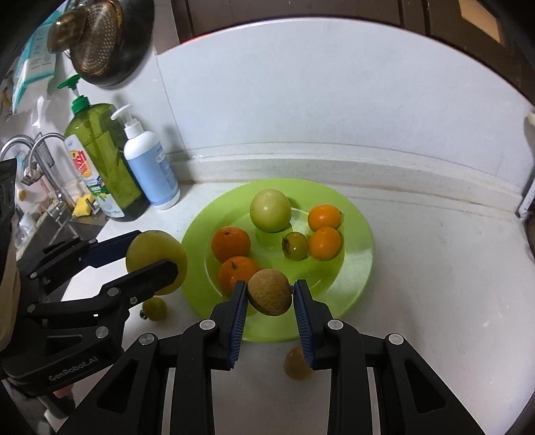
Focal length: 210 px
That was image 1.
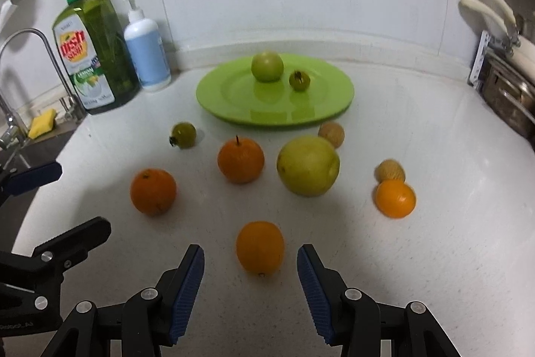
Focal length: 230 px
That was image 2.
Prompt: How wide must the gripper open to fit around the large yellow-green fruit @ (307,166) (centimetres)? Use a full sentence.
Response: From the image, the width of the large yellow-green fruit @ (307,166) is estimated at 5.0 centimetres.

